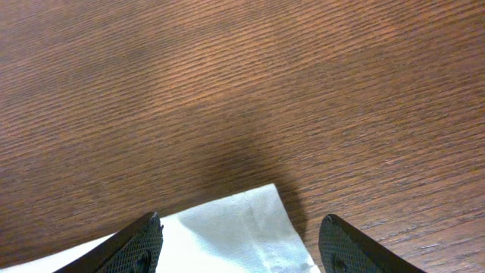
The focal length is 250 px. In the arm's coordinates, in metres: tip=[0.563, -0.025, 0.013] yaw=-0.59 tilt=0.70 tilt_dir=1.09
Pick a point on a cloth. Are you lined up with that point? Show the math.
Cloth: at (233, 235)
Going straight down, the gripper lands at: (243, 222)
Error right in the picture ≈ -0.005 m
Error up in the picture ≈ -0.006 m
Picture right, in the arm's axes = (cos(yaw), sin(yaw)) = (cos(-0.59), sin(-0.59)) = (0.831, -0.556)
Picture up, in the arm's axes = (-sin(yaw), cos(yaw)) = (0.556, 0.831)
Move = error right × picture right + error up × picture up = -0.005 × (0.831, -0.556) + (-0.006) × (0.556, 0.831) = (-0.007, -0.002) m
Target = tip + move = (0.563, -0.025) + (-0.007, -0.002) = (0.556, -0.027) m
Distance to move = √((-0.007)² + (-0.002)²) = 0.007 m
Lined up (within 0.02 m)? 0.007 < 0.02, so yes
